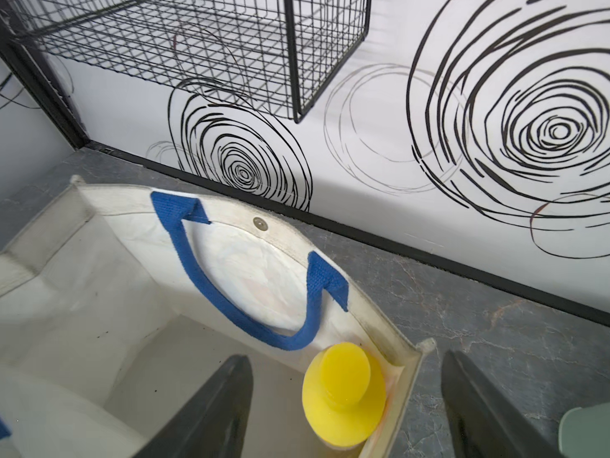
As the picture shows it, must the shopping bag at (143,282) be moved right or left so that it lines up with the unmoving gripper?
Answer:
Right.
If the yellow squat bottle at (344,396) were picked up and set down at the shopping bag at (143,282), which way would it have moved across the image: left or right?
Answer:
Left.
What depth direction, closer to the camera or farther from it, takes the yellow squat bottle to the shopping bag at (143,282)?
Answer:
Farther.
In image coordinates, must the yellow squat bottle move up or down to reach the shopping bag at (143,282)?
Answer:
Up.
